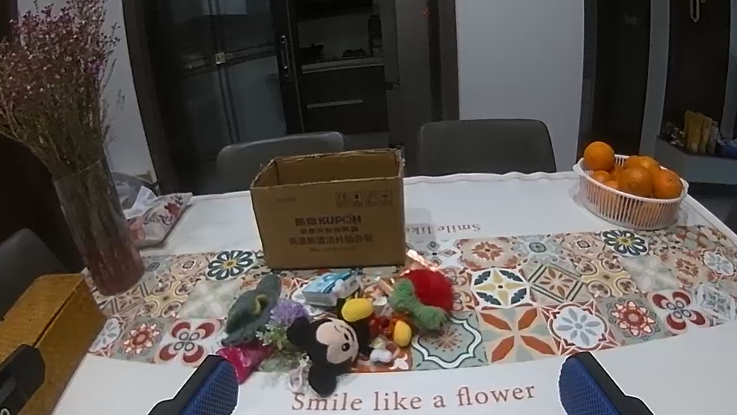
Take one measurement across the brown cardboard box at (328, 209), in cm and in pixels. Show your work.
Physical size ~ 22.9 cm
Edge pixels: (255, 212), (403, 206)
Apparent size = sqrt((403 - 255)**2 + (212 - 206)**2) = 148 px
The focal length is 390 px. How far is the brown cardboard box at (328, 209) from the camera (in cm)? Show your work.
Depth = focal length * physical size / apparent size = 390 * 22.9 / 148 = 60.3 cm
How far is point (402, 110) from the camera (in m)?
1.892
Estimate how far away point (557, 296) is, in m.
0.539
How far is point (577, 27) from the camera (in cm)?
142.1
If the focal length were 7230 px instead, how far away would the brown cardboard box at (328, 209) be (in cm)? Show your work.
Depth = focal length * physical size / apparent size = 7230 * 22.9 / 148 = 1118.7 cm
